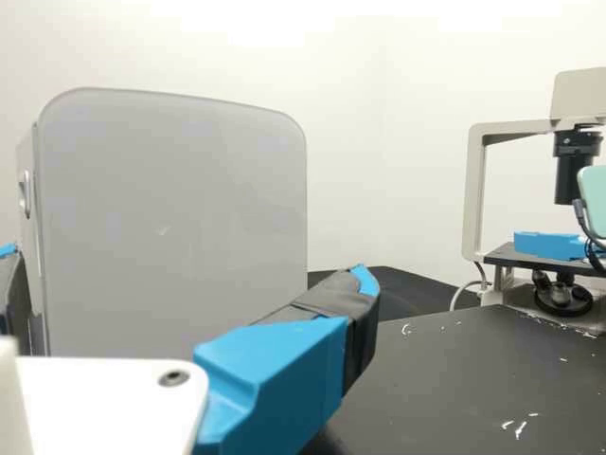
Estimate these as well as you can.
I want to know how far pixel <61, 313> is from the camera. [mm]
That's 359 millimeters.
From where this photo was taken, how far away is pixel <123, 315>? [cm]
Approximately 38.4 centimeters.
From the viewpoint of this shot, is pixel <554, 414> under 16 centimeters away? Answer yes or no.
No.
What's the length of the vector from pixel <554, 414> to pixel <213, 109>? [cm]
Looks like 39.0 centimeters.
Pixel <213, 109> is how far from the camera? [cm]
That's 40.9 centimeters.
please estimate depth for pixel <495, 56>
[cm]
Estimated at 108.4 centimeters.
